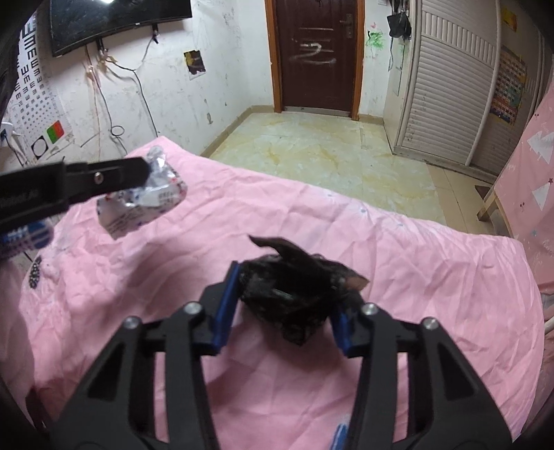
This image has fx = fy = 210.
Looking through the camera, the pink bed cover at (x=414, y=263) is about 5.0 in away.
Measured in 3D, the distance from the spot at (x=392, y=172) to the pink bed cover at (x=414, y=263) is 58.7 in.
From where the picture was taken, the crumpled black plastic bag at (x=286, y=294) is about 3.5 in away.
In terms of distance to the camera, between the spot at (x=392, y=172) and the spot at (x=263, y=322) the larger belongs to the spot at (x=392, y=172).
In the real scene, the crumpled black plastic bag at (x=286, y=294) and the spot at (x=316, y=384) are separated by 2.3 in, point to point.
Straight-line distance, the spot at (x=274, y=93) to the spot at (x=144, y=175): 89.2 in.
